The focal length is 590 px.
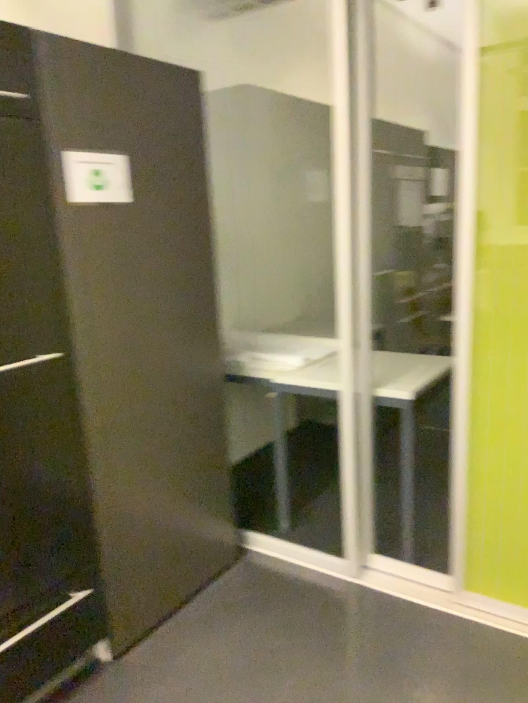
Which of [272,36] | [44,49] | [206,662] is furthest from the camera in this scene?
[272,36]

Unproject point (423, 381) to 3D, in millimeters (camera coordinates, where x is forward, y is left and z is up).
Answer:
(2311, -629, -149)

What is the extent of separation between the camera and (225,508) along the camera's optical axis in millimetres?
2457

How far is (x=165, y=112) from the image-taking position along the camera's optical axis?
2002 mm

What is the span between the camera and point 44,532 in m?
1.71

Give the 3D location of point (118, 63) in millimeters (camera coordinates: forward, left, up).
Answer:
(1771, 434, 844)

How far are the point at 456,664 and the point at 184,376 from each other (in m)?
1.28

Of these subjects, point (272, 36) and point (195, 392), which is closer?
point (195, 392)

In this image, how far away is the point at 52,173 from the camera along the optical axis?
157 centimetres

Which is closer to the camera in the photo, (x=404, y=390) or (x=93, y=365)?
(x=93, y=365)

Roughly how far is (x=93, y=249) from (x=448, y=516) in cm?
151

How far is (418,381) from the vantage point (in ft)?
7.50

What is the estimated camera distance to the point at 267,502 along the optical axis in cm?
288

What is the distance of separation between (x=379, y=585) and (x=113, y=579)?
1001 millimetres

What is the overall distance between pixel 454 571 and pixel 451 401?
2.00 ft

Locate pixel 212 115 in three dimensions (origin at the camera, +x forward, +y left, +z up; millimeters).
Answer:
(3123, 270, 1211)

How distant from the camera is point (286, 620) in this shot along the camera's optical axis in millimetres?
2051

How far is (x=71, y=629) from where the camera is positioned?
70.7 inches

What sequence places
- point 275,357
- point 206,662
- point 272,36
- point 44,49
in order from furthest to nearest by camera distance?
point 272,36
point 275,357
point 206,662
point 44,49

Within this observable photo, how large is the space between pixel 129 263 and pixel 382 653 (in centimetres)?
147

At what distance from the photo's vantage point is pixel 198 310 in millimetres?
2119

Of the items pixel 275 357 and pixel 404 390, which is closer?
pixel 404 390

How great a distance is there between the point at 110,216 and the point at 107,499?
2.81 ft
